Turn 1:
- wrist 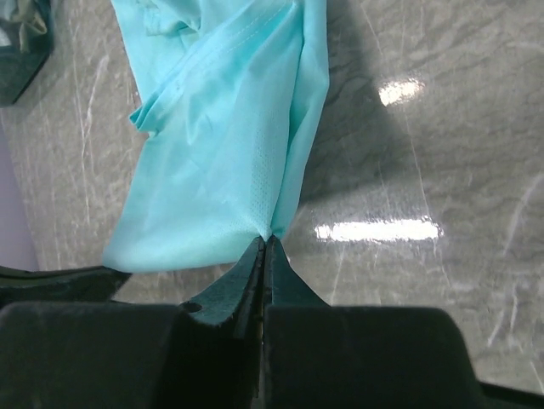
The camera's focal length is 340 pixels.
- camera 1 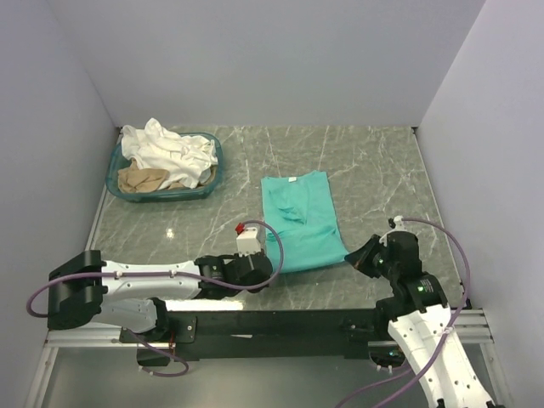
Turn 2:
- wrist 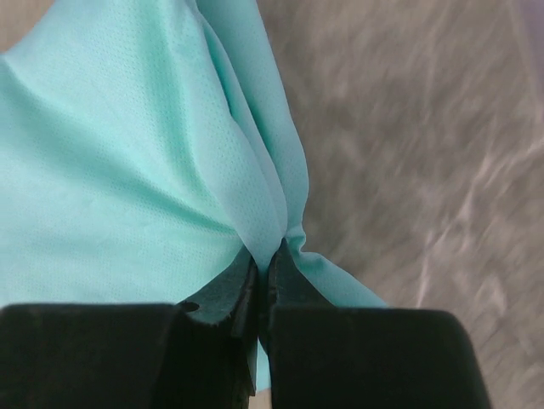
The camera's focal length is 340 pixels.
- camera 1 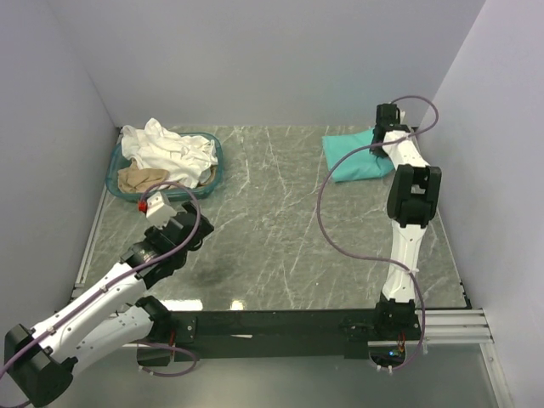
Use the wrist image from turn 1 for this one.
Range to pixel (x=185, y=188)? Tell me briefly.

Close to 26.2 cm.

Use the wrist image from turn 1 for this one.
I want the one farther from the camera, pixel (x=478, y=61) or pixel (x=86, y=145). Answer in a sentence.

I'd go with pixel (x=86, y=145).

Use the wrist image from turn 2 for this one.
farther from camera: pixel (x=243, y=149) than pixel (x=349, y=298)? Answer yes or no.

no

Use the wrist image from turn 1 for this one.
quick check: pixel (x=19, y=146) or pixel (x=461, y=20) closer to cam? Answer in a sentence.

Pixel (x=461, y=20) is nearer the lens.

